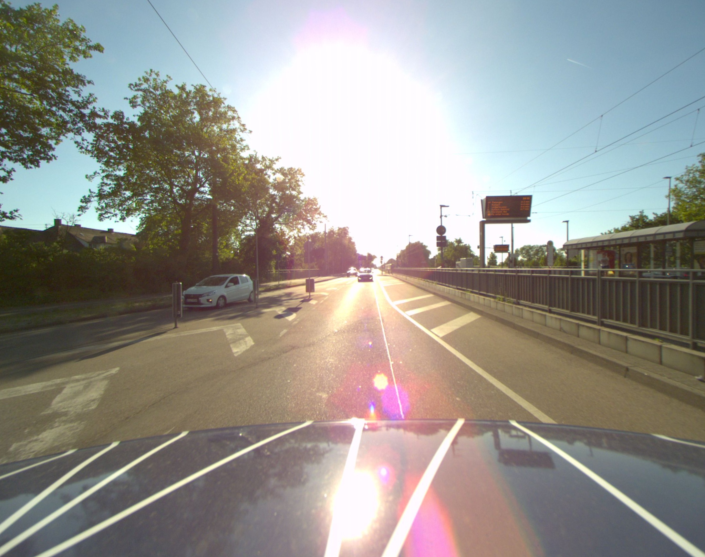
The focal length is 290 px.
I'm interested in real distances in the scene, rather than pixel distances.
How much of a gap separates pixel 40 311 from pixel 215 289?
7039 millimetres

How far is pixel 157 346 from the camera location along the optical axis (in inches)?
280

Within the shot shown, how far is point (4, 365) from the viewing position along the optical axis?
6069mm

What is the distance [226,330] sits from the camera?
8690 millimetres

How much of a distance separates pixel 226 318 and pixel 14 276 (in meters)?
10.9

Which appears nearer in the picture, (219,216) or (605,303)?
(605,303)

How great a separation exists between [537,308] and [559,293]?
0.94 m

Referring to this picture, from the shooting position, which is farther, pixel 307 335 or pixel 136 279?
pixel 136 279

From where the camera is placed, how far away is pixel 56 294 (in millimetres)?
15085

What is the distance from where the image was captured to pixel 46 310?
518 inches

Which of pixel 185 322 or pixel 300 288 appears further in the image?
pixel 300 288

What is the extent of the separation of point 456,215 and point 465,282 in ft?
43.4

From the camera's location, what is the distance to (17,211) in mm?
14334

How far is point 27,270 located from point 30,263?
662mm

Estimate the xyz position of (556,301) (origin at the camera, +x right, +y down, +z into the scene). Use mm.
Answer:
(4238, 465, 5933)

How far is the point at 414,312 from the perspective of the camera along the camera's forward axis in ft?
35.1

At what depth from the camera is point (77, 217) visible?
17.7 meters

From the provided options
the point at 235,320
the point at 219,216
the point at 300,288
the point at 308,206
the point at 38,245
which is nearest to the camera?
the point at 235,320

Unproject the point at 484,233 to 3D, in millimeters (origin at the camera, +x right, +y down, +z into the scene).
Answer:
(4764, -1613, 10349)

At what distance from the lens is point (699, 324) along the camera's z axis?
10.7 ft

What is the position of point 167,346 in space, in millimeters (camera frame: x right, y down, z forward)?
(-4285, 1572, 7044)

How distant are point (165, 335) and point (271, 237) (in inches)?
1044

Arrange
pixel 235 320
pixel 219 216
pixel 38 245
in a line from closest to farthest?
pixel 235 320, pixel 38 245, pixel 219 216
